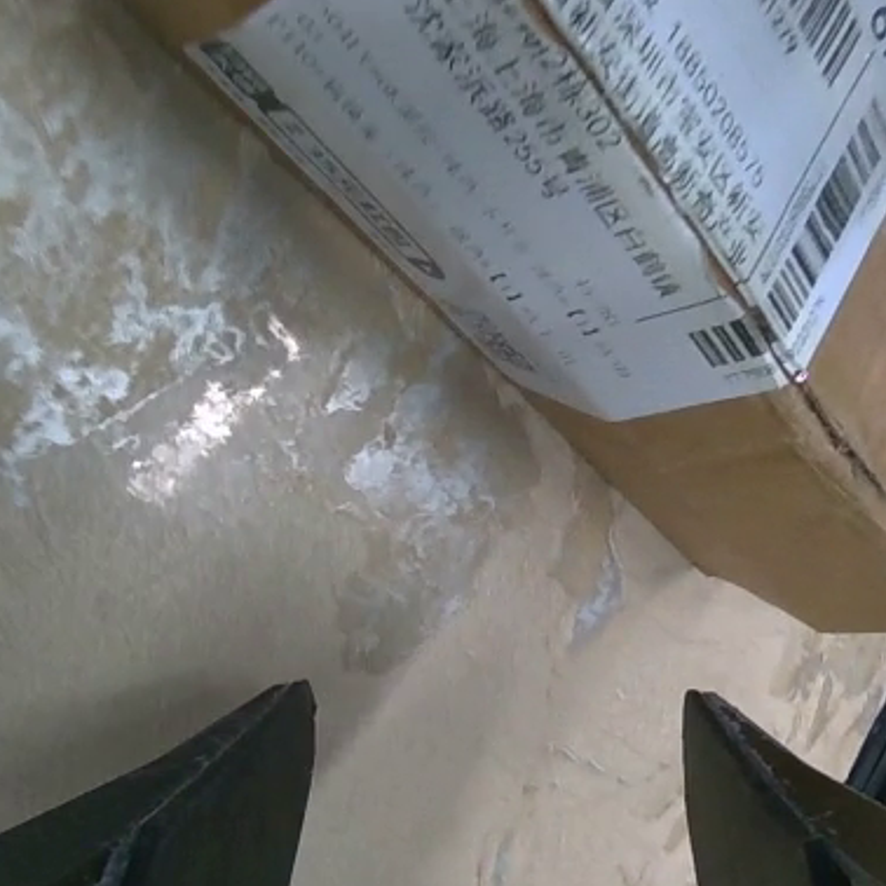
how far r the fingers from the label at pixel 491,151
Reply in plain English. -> About 83 mm straight-line.
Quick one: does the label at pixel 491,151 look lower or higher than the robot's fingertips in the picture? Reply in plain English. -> The label at pixel 491,151 is higher in the picture.
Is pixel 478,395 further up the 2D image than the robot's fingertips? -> Yes.
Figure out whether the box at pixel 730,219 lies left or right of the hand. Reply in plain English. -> Pretty sure it's right.
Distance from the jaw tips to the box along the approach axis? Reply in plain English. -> About 25 mm along the axis.
